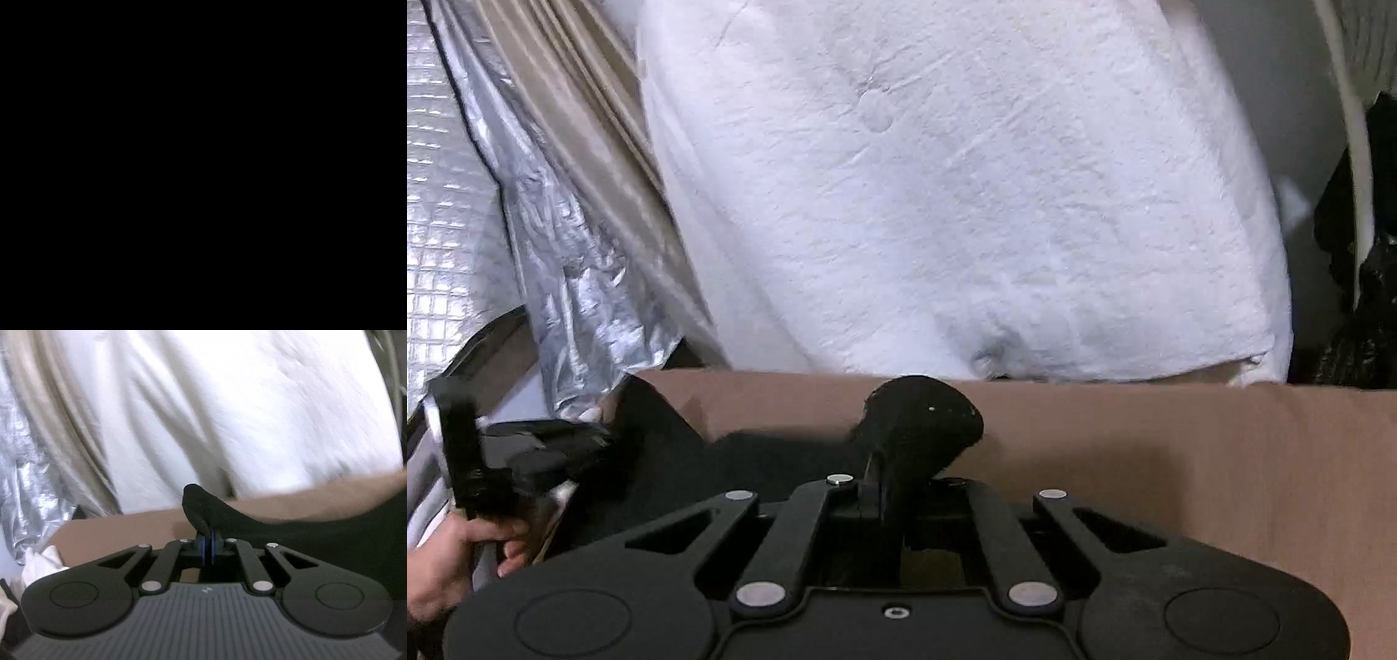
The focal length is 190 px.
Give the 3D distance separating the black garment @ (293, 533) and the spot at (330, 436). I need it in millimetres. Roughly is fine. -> 224 mm.
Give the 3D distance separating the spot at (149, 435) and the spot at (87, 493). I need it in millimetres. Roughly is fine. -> 514 mm.
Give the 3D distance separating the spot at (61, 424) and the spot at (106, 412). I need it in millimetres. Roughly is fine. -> 434 mm.
